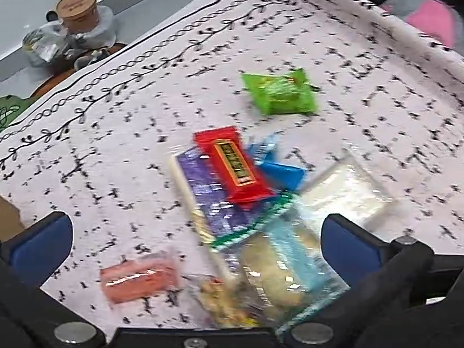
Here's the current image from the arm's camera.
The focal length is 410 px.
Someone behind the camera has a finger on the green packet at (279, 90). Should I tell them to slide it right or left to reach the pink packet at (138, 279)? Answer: left
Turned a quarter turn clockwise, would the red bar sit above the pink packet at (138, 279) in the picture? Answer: no
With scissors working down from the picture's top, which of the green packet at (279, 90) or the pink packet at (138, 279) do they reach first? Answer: the green packet
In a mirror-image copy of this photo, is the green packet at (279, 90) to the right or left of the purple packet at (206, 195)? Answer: left
